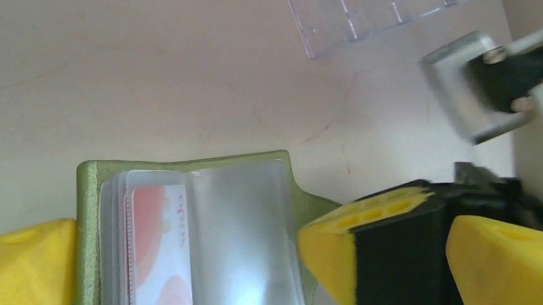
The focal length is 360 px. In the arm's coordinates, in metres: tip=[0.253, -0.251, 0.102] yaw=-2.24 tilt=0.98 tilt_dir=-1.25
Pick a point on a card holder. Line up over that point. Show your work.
Card holder: at (185, 164)
Spot straight below the gripper: (138, 230)
Gap right in the image ≈ 0.020 m
Gap up in the image ≈ 0.030 m
Image right, in the arm's axes = (cos(yaw), sin(yaw)) = (cos(-2.24), sin(-2.24)) = (-0.620, -0.784)
Image up, in the arm's axes = (-sin(yaw), cos(yaw)) = (0.784, -0.620)
Move = gap right · image right + gap up · image up = 0.020 · (-0.620, -0.784) + 0.030 · (0.784, -0.620) = (0.011, -0.034) m
Goal = tip + move = (0.253, -0.251) + (0.011, -0.034) = (0.264, -0.285) m
Length of the move = √(0.011² + (-0.034)²) = 0.036 m
Lined up to begin with (within 0.02 m)? 0.036 ≥ 0.02, so no
